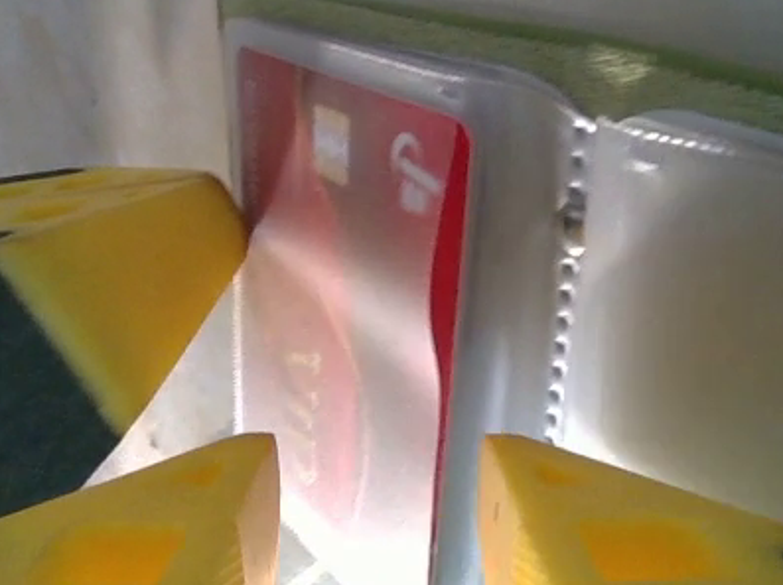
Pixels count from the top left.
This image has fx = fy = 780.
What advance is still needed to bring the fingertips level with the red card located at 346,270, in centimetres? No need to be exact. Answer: 4 centimetres
